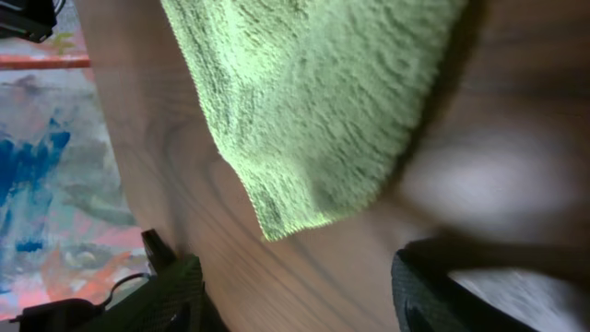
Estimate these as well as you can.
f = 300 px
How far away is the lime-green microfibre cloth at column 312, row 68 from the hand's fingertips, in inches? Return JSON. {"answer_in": 2.7}
